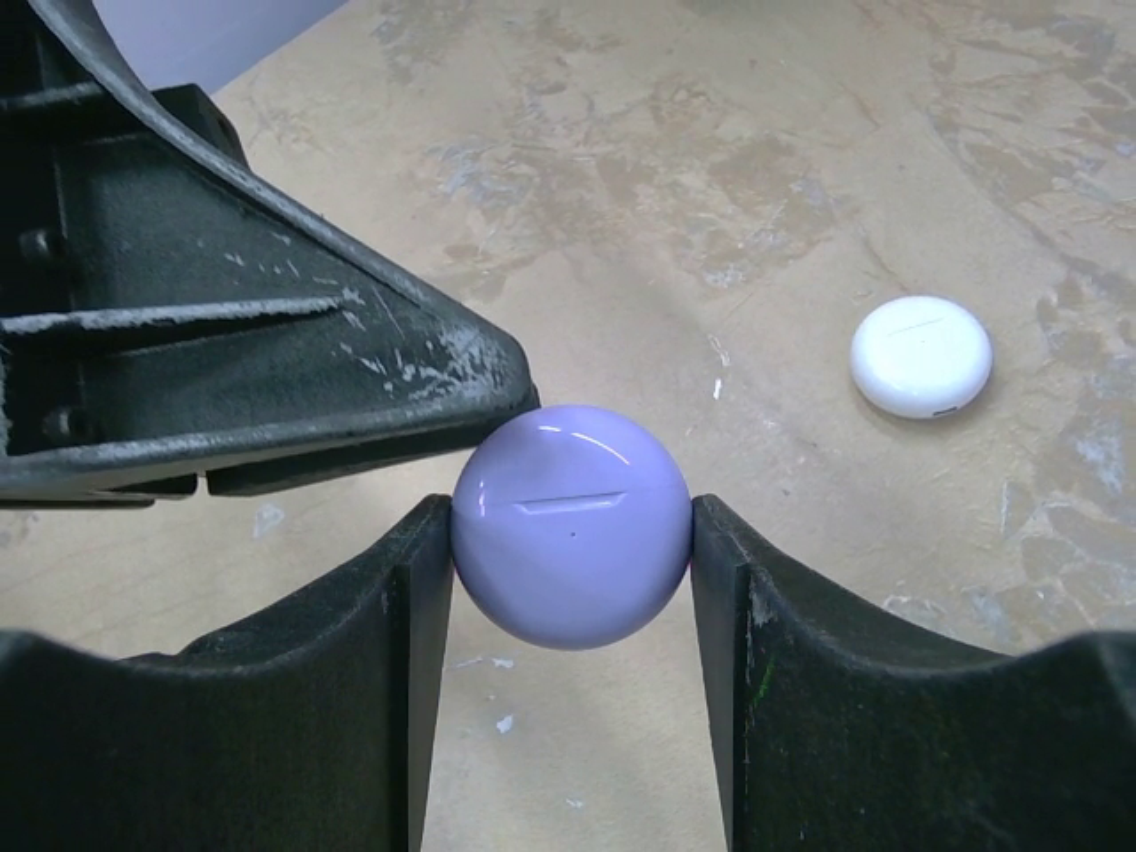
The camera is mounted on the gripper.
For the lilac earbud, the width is 4.7 cm.
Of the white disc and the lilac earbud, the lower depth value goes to the lilac earbud.
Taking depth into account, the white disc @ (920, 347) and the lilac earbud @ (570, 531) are 18.7 cm apart.
